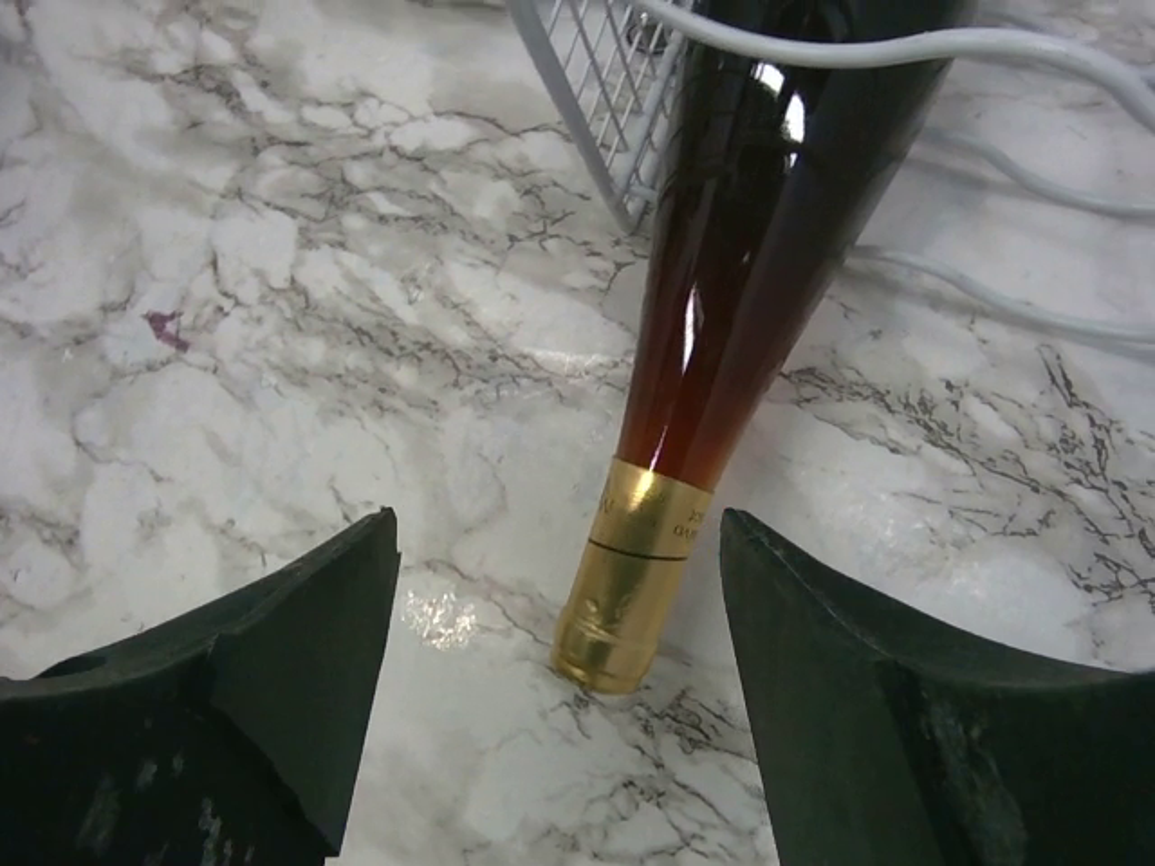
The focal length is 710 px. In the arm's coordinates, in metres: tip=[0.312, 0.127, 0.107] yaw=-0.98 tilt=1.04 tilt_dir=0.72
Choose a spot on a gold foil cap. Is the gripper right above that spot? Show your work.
Gold foil cap: pixel (652, 515)
Where the gripper would land: (600, 534)
Error right in the picture ~ 0.015 m
Error up in the picture ~ 0.004 m
Picture right, in the arm's axes = (cos(yaw), sin(yaw)) = (cos(-0.98), sin(-0.98)) = (0.557, -0.830)
Picture up, in the arm's axes = (-sin(yaw), cos(yaw)) = (0.830, 0.557)
Move = error right * picture right + error up * picture up = 0.015 * (0.557, -0.830) + 0.004 * (0.830, 0.557) = (0.012, -0.010) m
New position = tip + move = (0.312, 0.127) + (0.012, -0.010) = (0.324, 0.117) m
Length of the move = sqrt(0.012**2 + (-0.010)**2) = 0.016 m
Lined up (within 0.02 m)? 0.016 < 0.02, so yes
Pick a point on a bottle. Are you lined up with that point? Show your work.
Bottle: pixel (784, 154)
Where the gripper would land: (600, 534)
Error right in the picture ~ 0.054 m
Error up in the picture ~ 0.093 m
Picture right, in the arm's axes = (cos(yaw), sin(yaw)) = (cos(-0.98), sin(-0.98)) = (0.557, -0.830)
Picture up, in the arm's axes = (-sin(yaw), cos(yaw)) = (0.830, 0.557)
Move = error right * picture right + error up * picture up = 0.054 * (0.557, -0.830) + 0.093 * (0.830, 0.557) = (0.107, 0.007) m
New position = tip + move = (0.312, 0.127) + (0.107, 0.007) = (0.419, 0.134) m
Length of the move = sqrt(0.107**2 + 0.007**2) = 0.107 m
Lined up (within 0.02 m)? 0.107 >= 0.02, so no
